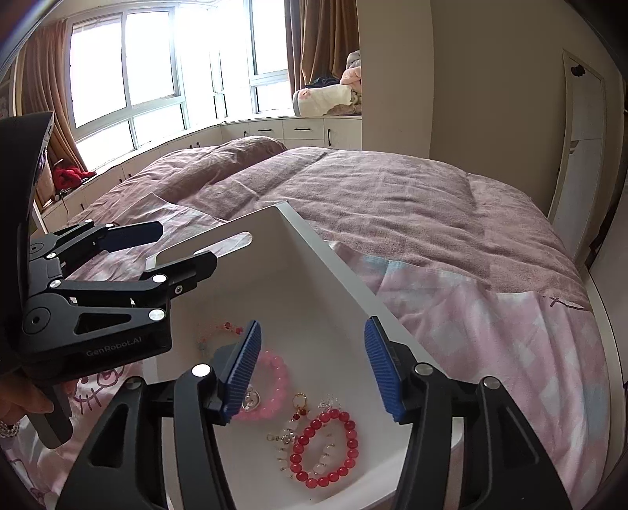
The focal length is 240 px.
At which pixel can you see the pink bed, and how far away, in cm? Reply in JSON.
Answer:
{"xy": [491, 334], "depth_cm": 20.2}

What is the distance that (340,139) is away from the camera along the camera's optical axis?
155.7 centimetres

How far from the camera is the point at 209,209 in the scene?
47.7cm

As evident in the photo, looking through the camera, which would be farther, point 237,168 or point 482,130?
point 482,130

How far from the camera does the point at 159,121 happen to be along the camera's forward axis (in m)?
1.83

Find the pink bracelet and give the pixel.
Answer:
(278,385)

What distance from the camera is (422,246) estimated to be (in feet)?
1.15

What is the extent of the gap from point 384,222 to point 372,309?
285mm

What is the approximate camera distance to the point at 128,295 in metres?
0.09

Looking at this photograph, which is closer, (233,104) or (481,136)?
(481,136)

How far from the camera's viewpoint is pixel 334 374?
8.62 inches

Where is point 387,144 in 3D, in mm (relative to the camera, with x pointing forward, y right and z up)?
(1158, 398, 633)

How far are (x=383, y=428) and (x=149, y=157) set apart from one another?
2019 mm

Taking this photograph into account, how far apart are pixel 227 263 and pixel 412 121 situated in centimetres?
118.7

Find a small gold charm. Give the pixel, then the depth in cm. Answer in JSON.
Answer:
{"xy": [300, 404], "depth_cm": 19.8}

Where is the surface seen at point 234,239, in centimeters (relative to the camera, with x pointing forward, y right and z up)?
(39.2, -13.5, 3.7)

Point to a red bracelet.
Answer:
(326,447)

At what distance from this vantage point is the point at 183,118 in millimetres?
2078

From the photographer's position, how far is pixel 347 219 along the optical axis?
0.43 m

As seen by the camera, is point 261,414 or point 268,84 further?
point 268,84

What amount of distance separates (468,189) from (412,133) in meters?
0.71
